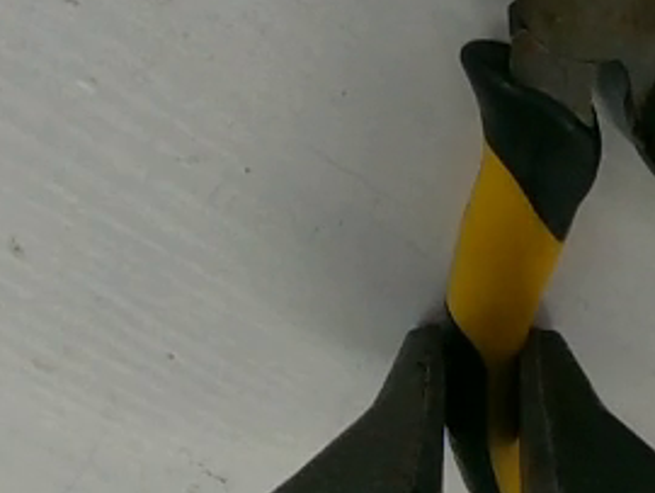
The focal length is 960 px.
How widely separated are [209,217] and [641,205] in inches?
2.40

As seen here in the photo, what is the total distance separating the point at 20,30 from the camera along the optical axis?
12.4 cm

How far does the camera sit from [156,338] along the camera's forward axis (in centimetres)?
15.5

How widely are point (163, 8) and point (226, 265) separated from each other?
0.132 feet

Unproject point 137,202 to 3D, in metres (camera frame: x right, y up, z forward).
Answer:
(-0.026, 0.006, 0.139)

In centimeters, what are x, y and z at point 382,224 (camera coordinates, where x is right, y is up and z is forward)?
(0.8, 0.3, 13.7)

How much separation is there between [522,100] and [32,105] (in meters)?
0.064

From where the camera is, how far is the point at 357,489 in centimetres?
8.5

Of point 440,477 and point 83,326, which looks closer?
point 440,477

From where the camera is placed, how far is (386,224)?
137mm

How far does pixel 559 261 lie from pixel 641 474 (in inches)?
2.23

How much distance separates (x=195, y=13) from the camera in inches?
4.72

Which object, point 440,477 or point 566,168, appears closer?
point 440,477

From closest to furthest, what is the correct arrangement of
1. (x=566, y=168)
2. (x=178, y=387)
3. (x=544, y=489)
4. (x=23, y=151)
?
(x=544, y=489) < (x=566, y=168) < (x=23, y=151) < (x=178, y=387)

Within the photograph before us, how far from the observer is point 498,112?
0.111 metres

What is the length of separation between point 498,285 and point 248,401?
55mm

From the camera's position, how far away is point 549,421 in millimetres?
100

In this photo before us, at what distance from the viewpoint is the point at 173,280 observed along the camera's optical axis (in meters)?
0.147

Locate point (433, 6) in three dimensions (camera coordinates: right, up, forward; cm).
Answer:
(1.3, 2.9, 11.5)

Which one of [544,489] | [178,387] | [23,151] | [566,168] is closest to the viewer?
[544,489]

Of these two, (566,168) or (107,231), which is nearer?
(566,168)

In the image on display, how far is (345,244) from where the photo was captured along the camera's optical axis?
0.140m

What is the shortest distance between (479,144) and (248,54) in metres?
0.032
